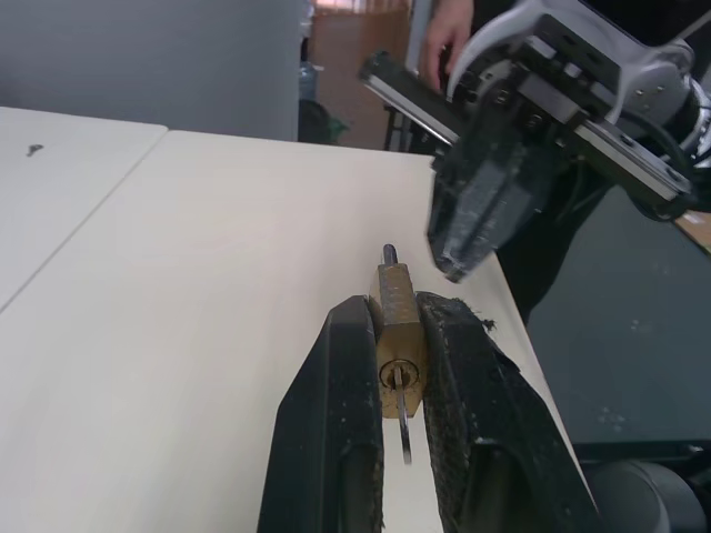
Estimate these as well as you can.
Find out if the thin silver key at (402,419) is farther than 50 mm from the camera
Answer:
yes
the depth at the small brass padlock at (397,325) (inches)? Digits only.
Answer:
3.3
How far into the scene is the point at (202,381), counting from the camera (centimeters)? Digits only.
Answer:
27.3
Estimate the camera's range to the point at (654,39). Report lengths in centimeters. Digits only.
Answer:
14.0
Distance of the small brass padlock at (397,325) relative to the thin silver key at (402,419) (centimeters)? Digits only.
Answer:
2.0
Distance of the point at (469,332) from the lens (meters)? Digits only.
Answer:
0.077
